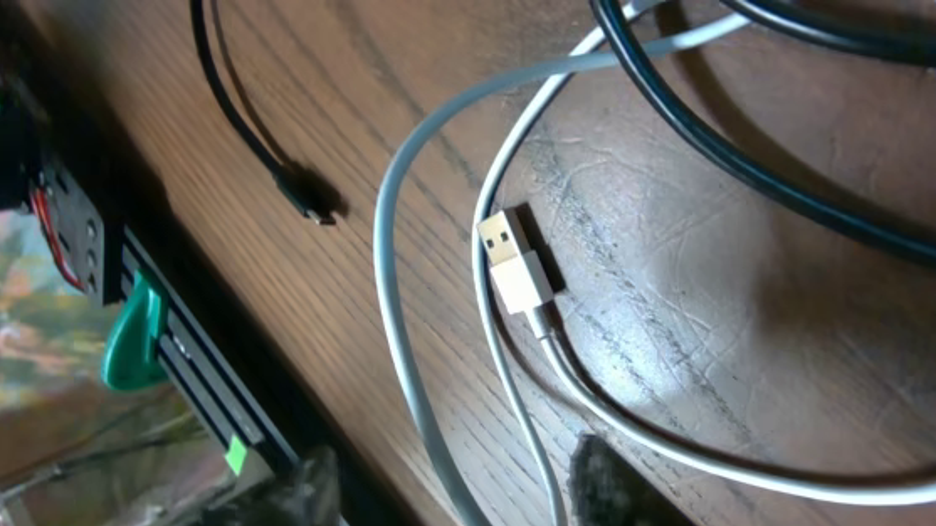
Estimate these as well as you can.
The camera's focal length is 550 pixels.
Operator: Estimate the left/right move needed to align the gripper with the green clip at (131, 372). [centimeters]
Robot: left 16.4
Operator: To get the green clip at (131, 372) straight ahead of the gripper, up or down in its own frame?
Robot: down
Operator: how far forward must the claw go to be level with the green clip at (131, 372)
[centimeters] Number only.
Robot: 16.8
